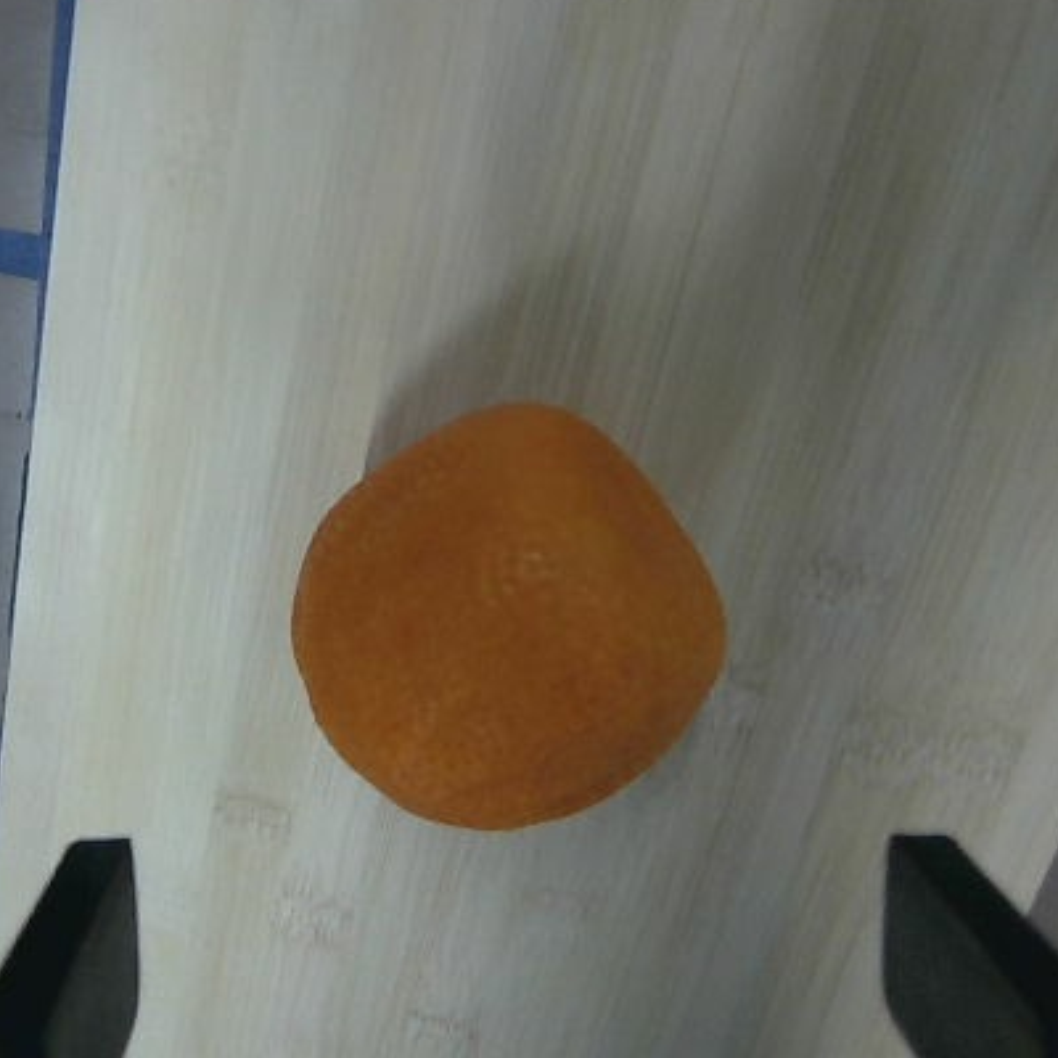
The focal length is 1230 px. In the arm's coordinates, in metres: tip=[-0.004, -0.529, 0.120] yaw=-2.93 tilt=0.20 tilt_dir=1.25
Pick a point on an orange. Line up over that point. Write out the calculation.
Orange: pixel (511, 622)
Going straight down, the gripper lands at: (507, 712)
Offset right in the image ≈ 0.000 m
Offset up in the image ≈ 0.015 m
Image right, in the arm's axes = (cos(yaw), sin(yaw)) = (cos(-2.93), sin(-2.93)) = (-0.978, -0.210)
Image up, in the arm's axes = (-sin(yaw), cos(yaw)) = (0.210, -0.978)
Move = offset right × image right + offset up × image up = 0.000 × (-0.978, -0.210) + 0.015 × (0.210, -0.978) = (0.003, -0.015) m
New position = tip + move = (-0.004, -0.529) + (0.003, -0.015) = (-0.001, -0.544) m
Distance to move = √(0.003² + (-0.015)²) = 0.015 m
Lined up before moving (within 0.02 m)? 0.015 < 0.02, so yes
